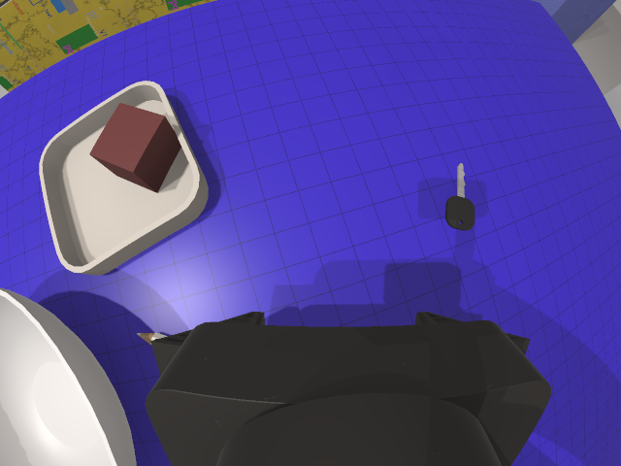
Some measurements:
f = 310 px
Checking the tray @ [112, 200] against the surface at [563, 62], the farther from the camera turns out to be the surface at [563, 62].
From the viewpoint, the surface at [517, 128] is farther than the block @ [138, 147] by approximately 0.078 m.
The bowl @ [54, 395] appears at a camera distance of 0.162 m.
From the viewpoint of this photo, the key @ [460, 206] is 0.217 m away.
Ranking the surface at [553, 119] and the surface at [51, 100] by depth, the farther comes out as the surface at [553, 119].
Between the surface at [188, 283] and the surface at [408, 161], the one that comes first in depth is the surface at [188, 283].
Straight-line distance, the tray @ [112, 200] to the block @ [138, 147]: 0.060 m.
